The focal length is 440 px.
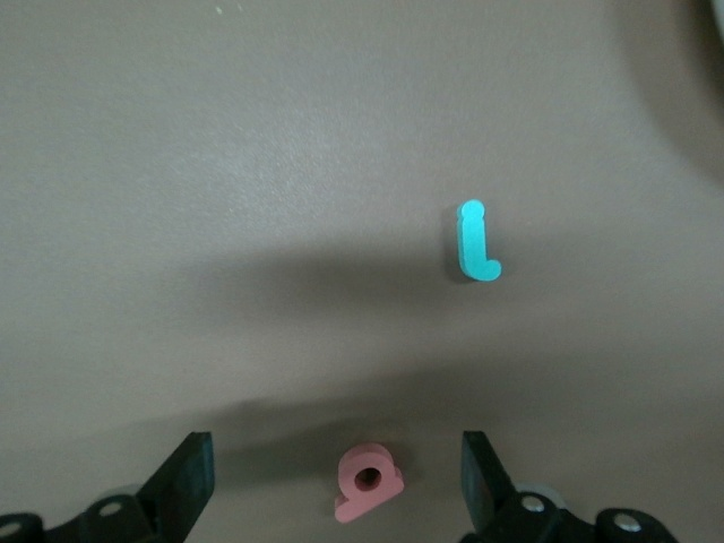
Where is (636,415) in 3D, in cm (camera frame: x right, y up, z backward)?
(12.5, -6.4, -20.1)

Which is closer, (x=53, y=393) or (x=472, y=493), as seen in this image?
(x=472, y=493)

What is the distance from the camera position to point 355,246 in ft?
0.598

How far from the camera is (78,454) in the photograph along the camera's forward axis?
18.4 cm

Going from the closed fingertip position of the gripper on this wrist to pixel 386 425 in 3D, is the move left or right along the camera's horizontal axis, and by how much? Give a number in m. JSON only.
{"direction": "right", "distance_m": 0.019}

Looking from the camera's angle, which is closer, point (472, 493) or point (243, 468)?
point (472, 493)

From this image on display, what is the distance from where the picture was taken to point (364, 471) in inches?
7.59

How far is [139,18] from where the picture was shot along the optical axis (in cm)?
16.6

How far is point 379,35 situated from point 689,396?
21.2 cm

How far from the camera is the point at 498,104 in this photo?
179 mm

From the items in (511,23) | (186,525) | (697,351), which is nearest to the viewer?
(186,525)

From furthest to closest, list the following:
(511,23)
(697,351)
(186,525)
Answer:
(697,351), (511,23), (186,525)

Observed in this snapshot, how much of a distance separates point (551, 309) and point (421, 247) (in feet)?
0.212

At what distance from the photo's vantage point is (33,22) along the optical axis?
0.536 feet

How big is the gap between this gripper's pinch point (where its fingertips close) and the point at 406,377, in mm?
43

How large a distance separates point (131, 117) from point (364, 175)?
9.4 centimetres

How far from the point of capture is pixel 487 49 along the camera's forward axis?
6.94 inches

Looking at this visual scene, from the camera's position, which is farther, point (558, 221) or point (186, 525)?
point (558, 221)

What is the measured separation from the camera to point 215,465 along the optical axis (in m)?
0.190

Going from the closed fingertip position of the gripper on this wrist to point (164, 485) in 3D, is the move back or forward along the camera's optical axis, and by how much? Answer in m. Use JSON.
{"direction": "back", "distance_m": 0.048}

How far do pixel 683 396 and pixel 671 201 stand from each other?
3.55 inches

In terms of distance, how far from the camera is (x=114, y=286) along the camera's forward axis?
0.177m

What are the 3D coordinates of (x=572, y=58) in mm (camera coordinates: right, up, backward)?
(86, 90, -179)

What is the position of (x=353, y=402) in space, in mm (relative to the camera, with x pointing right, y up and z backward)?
(-5, -55, -191)

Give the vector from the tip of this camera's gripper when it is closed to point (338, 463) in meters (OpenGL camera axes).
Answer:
(-0.002, -0.021, -0.030)

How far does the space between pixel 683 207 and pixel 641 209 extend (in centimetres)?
1.9

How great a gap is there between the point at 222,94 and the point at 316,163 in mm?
45
